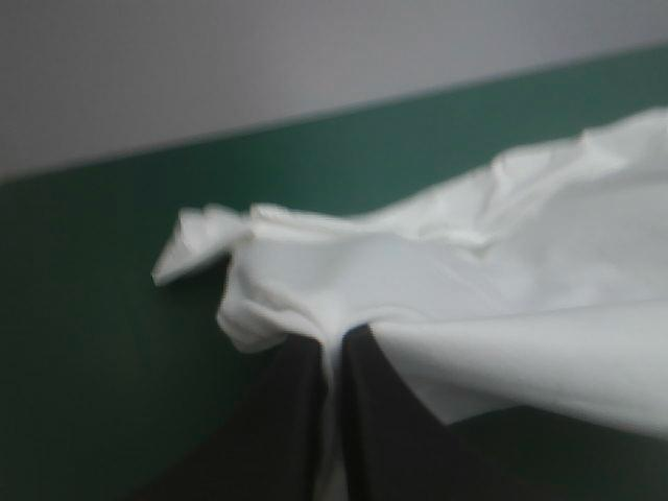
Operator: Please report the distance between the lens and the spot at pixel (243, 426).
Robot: The camera sees the spot at pixel (243, 426) at a depth of 3.0 inches.
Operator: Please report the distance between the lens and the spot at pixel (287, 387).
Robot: The camera sees the spot at pixel (287, 387) at a depth of 3.4 inches.
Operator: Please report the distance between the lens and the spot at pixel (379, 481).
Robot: The camera sees the spot at pixel (379, 481) at a depth of 2.4 inches.
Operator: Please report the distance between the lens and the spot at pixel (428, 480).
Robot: The camera sees the spot at pixel (428, 480) at a depth of 2.4 inches.
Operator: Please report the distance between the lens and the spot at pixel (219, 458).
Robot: The camera sees the spot at pixel (219, 458) at a depth of 2.6 inches.
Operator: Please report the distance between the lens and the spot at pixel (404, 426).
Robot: The camera sees the spot at pixel (404, 426) at a depth of 3.0 inches.
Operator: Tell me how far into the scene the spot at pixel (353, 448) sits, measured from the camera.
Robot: The z-distance from the camera to the spot at pixel (353, 448) is 3.5 inches.
